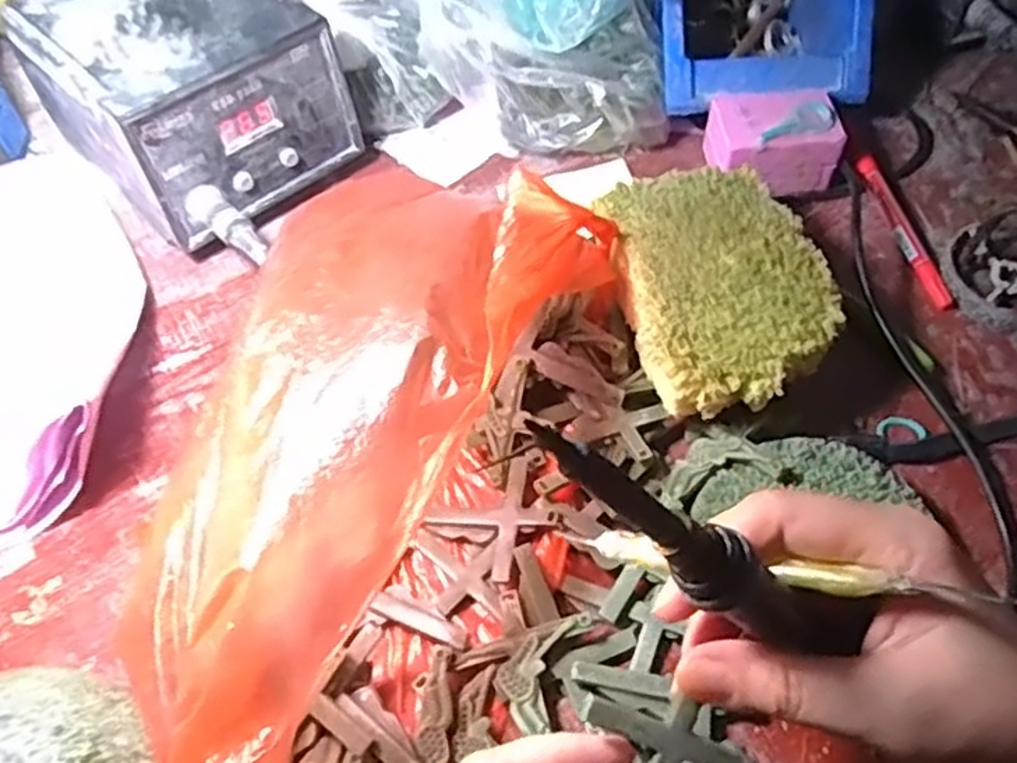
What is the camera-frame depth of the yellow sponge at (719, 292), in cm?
39.2
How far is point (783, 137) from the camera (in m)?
0.459
